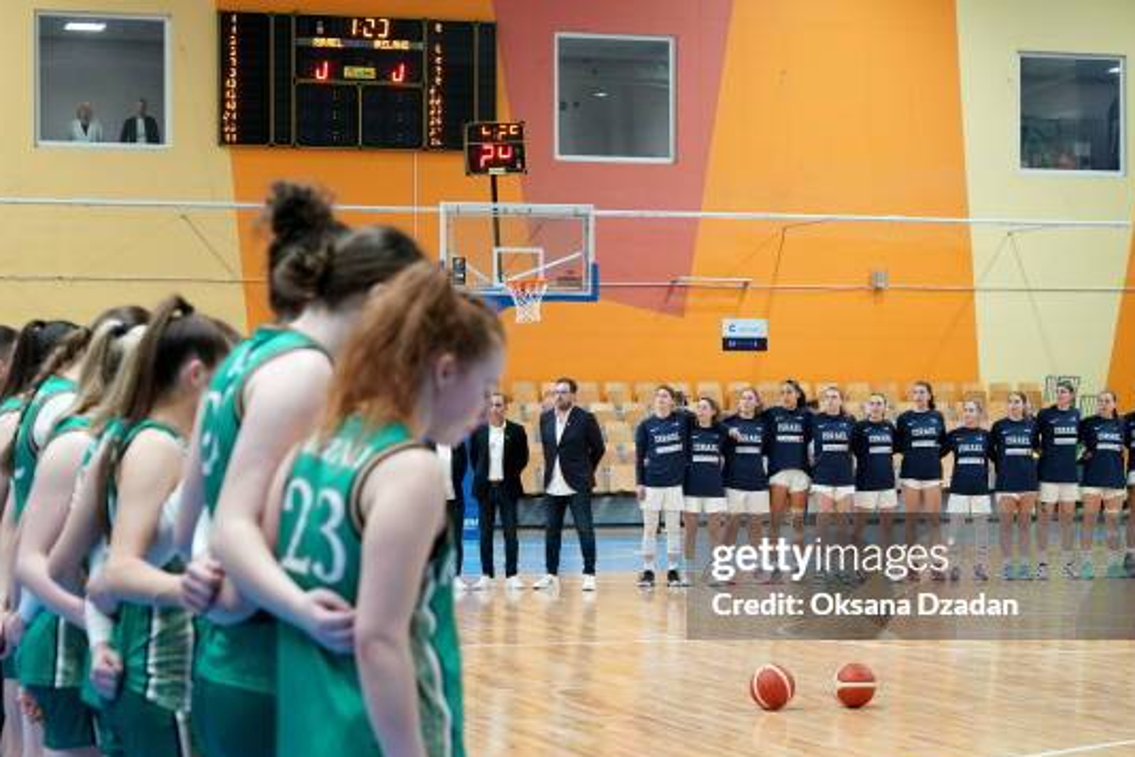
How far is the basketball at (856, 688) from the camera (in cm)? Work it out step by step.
Edges: (856, 662), (856, 709)
Actual span ≈ 26.5 cm
Apparent span = 709 - 662 = 47 px
Focal length ≈ 1650 px
Distance = focal length * actual span / apparent span = 1650 * 26.5 / 47 = 930.3 cm
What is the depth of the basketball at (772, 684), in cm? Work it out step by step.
Edges: (772, 663), (772, 711)
Actual span ≈ 26.9 cm
Apparent span = 711 - 663 = 48 px
Distance = focal length * actual span / apparent span = 1650 * 26.9 / 48 = 924.7 cm
